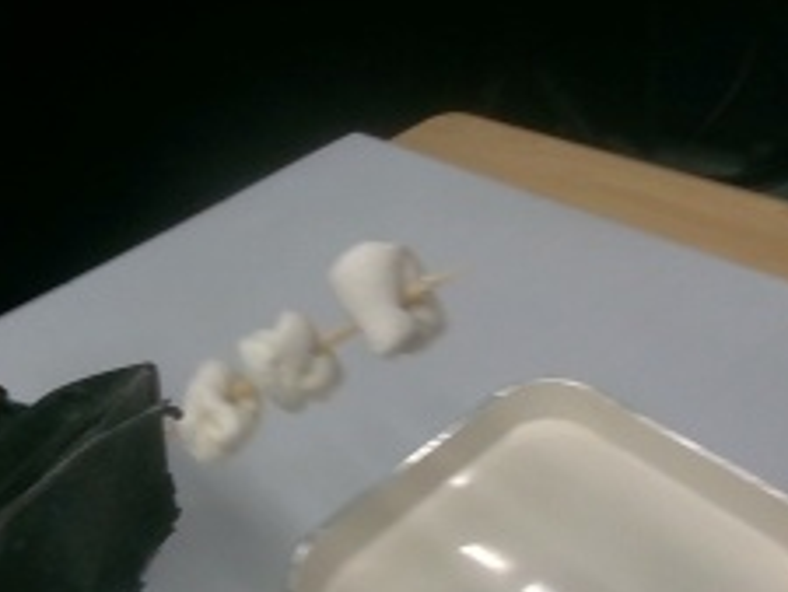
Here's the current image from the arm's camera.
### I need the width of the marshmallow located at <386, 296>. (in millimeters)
It measures about 18 mm.

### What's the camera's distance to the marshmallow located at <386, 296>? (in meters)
The marshmallow located at <386, 296> sits about 0.170 m away.

